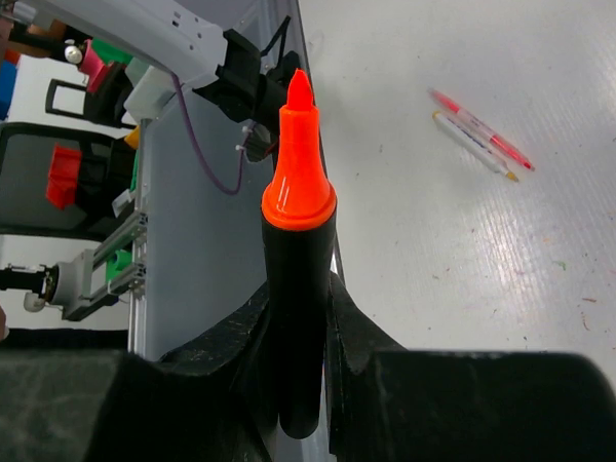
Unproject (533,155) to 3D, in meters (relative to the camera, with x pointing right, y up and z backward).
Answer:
(0.194, 0.065, -0.339)

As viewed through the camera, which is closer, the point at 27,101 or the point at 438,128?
the point at 438,128

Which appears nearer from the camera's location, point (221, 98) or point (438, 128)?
point (438, 128)

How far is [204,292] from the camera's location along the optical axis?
68.1 centimetres

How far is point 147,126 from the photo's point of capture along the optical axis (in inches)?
40.67

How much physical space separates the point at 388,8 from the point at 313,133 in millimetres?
507

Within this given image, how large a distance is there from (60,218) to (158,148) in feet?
2.215

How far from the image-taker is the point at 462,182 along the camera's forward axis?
38.2cm

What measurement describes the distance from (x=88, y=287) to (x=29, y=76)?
1672 millimetres

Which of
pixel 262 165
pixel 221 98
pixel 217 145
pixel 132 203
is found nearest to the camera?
pixel 221 98

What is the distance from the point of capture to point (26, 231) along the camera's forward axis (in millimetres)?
1351

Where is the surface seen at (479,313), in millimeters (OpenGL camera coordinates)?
(149, -72, -346)

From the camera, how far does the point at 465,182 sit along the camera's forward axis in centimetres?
38.0

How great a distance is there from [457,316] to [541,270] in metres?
0.082

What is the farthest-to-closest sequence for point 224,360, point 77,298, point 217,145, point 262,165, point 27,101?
point 27,101
point 77,298
point 217,145
point 262,165
point 224,360

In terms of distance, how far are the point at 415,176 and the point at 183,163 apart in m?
0.568

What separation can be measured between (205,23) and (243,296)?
0.360 meters

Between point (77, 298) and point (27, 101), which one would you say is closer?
point (77, 298)

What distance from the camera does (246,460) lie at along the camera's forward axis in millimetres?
77

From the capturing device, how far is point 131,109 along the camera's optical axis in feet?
3.202

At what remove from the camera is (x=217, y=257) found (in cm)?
67.2

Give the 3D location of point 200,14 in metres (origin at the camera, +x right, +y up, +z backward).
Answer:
(-0.202, 0.408, -0.761)

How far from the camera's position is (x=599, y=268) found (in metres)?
0.289
